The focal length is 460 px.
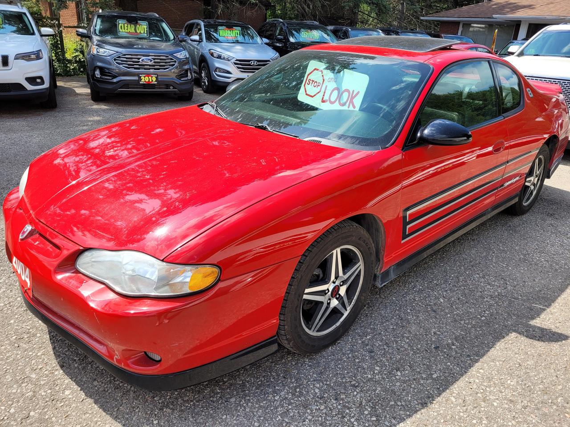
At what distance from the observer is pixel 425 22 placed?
3388cm

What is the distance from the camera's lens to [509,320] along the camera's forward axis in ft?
9.62

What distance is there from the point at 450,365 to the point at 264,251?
4.33 feet

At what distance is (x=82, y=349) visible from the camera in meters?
1.97

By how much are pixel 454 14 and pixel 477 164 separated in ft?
87.2

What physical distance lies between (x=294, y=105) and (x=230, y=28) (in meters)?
9.01

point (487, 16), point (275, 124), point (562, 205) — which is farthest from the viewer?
point (487, 16)

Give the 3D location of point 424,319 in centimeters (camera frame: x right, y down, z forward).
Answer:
(88, 67, 289)

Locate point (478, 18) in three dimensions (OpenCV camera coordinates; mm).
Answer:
(10247, -10341, 24094)

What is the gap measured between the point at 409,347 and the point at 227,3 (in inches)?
728

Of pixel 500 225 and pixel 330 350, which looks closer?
pixel 330 350

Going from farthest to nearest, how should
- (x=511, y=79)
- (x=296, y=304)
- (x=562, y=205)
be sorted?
(x=562, y=205)
(x=511, y=79)
(x=296, y=304)

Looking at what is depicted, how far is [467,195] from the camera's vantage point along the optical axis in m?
3.30

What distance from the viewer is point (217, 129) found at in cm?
288

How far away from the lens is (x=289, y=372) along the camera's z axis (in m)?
2.37

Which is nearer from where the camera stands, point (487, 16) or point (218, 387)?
point (218, 387)

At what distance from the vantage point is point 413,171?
2670 millimetres

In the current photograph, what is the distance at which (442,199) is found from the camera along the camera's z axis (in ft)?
9.89

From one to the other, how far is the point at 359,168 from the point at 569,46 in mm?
7251

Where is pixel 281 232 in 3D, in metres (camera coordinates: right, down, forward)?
(-0.01, 0.08, 2.01)

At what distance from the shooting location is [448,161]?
2926 millimetres

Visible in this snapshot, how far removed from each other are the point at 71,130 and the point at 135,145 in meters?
4.88

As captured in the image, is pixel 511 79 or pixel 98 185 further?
pixel 511 79
